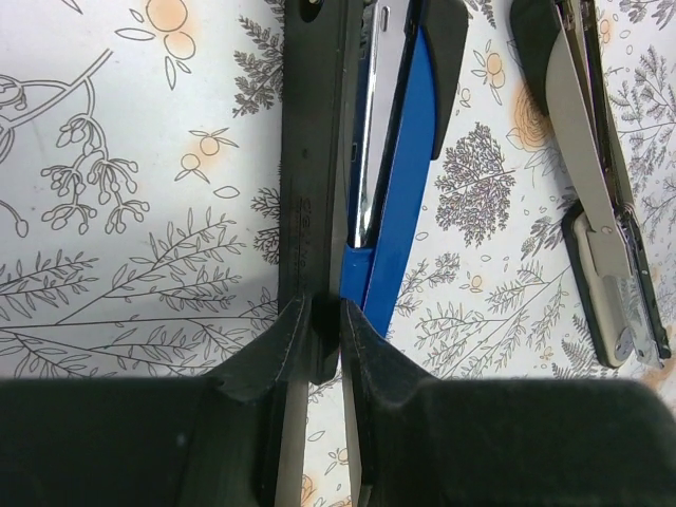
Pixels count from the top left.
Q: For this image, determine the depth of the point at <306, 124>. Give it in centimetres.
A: Roughly 14.1 cm
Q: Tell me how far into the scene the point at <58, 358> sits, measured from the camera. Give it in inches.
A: Roughly 5.4 in
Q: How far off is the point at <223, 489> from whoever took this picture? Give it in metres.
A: Roughly 0.044 m
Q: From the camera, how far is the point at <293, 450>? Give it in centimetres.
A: Roughly 8.3 cm
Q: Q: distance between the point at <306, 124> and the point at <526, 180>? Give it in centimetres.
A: Roughly 15.4 cm
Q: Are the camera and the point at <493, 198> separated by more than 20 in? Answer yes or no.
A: No
